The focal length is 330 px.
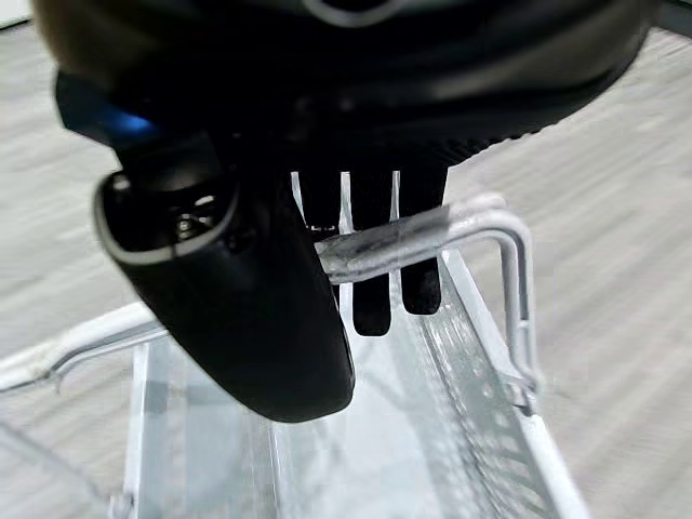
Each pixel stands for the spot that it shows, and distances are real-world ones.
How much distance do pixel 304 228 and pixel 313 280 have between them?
11 millimetres

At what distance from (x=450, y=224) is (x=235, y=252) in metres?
0.07

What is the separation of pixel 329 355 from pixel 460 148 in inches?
2.18

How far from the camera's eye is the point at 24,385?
161 millimetres

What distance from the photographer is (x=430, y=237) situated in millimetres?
96

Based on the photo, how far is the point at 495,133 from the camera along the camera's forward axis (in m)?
0.06

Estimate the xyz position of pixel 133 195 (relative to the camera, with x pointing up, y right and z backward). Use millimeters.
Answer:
(13, -37, -57)

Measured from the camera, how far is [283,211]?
0.203 ft

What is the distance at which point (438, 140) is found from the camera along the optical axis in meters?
0.06

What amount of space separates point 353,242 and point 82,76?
2.67 inches

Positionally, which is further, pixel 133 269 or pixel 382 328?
pixel 382 328

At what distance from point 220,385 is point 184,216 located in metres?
0.04

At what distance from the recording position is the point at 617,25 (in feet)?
0.16

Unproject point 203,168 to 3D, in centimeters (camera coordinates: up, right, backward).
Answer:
(1.7, -2.4, -5.4)

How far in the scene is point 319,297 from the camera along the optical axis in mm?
72

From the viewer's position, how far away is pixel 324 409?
9.3 centimetres

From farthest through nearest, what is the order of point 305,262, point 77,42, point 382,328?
point 382,328 → point 305,262 → point 77,42

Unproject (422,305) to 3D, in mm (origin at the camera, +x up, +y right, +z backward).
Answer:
(-14, 31, -131)

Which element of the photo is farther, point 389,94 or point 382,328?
point 382,328

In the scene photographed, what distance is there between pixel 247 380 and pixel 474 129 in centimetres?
7.0

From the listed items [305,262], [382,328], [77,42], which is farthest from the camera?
[382,328]

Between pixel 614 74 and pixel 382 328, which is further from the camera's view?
pixel 382 328

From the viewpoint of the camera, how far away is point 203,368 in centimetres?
7.3
